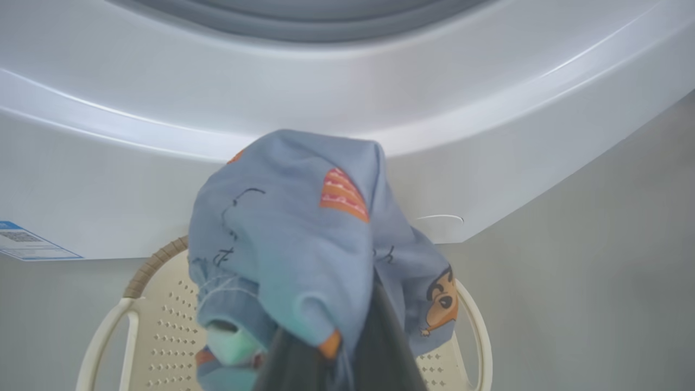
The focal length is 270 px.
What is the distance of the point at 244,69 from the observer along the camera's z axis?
0.137 meters

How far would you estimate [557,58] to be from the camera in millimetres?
147

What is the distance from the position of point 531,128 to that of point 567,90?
0.118ft

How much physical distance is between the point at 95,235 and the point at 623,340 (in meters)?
0.707

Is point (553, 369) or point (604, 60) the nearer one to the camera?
point (604, 60)

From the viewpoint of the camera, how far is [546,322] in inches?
15.00

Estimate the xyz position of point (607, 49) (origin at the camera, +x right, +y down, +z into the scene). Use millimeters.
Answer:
(149, -80, 142)

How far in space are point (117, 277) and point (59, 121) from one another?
249mm

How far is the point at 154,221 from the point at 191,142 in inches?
4.02

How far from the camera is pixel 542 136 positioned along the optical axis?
8.22 inches

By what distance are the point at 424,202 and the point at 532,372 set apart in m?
0.293

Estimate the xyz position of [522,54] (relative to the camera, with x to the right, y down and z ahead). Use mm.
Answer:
(100, -78, 148)

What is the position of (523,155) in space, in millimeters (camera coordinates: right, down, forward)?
(154, -30, 229)

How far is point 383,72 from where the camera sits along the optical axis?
15.2 centimetres

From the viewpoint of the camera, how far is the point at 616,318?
411 millimetres

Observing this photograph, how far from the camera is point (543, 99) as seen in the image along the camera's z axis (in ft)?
0.558

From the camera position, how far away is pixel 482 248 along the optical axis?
16.80 inches

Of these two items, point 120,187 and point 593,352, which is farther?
point 593,352

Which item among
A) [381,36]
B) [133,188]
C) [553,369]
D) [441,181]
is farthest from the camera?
[553,369]

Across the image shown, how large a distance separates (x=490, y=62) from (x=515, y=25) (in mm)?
22

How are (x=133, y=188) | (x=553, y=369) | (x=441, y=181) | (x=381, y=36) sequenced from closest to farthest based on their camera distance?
(x=381, y=36), (x=133, y=188), (x=441, y=181), (x=553, y=369)

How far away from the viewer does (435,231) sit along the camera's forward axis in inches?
13.63
